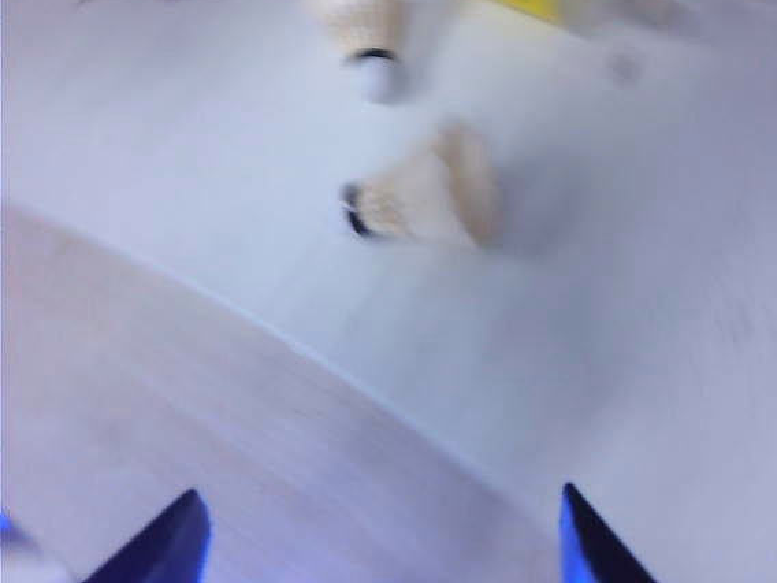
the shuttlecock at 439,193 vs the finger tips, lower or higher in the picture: higher
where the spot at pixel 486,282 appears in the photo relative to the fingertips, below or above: above
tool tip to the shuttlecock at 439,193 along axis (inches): 9
